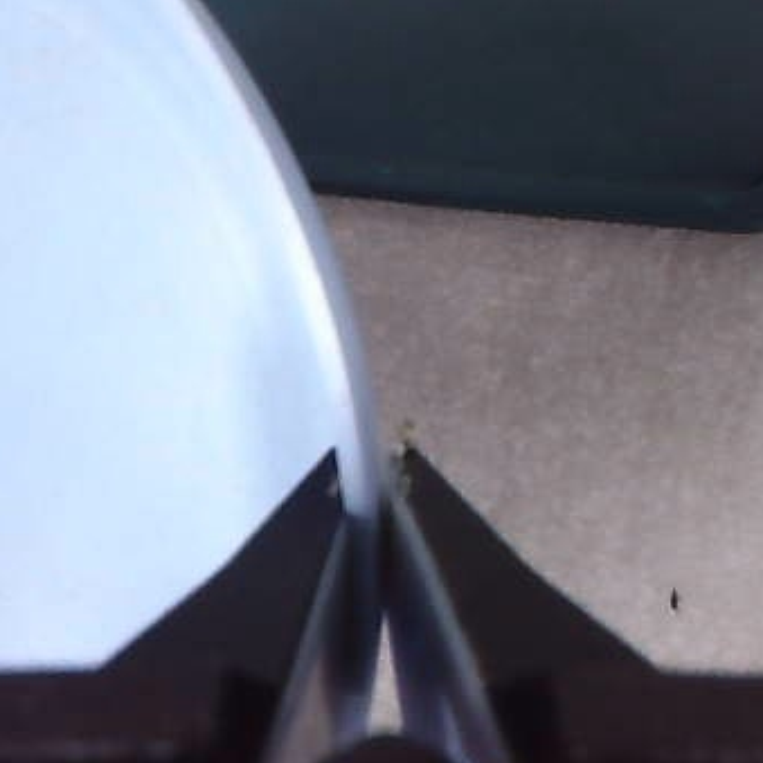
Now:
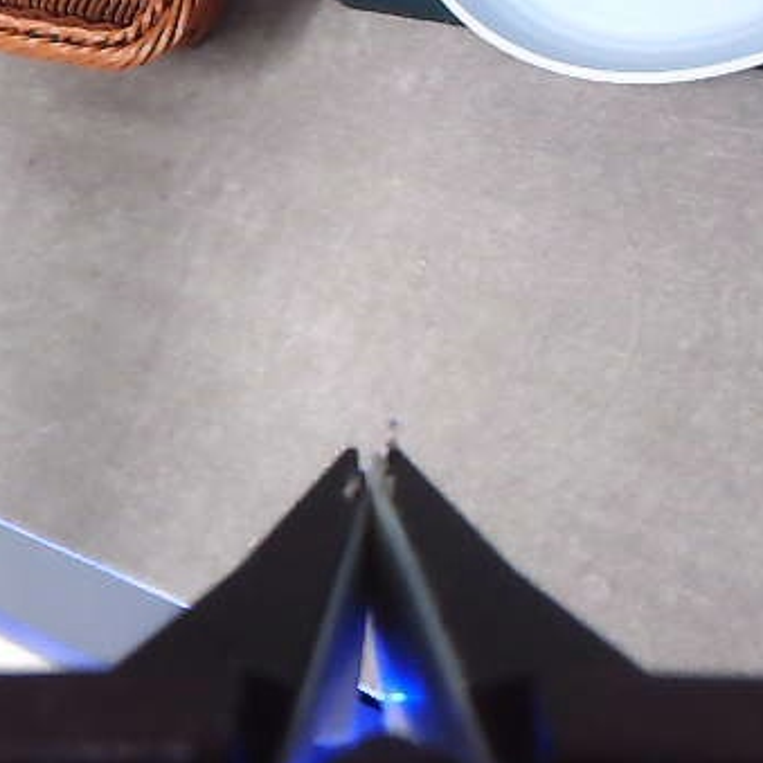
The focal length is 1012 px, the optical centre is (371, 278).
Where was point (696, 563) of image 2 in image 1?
hidden
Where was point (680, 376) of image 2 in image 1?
hidden
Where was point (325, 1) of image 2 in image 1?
hidden
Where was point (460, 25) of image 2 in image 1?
hidden
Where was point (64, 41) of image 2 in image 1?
out of view
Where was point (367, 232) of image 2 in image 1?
hidden
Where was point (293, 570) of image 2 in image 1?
on the gripper
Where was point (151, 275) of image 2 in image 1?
out of view
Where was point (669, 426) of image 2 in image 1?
hidden
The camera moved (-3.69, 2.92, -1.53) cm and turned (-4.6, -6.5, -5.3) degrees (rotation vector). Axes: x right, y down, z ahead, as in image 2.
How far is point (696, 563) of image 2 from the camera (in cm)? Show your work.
Match in image 1: hidden, so can't triangulate
Depth by eye: about 31.7 cm
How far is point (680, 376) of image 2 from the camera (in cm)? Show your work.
Match in image 1: hidden, so can't triangulate
Depth by eye: about 33.0 cm
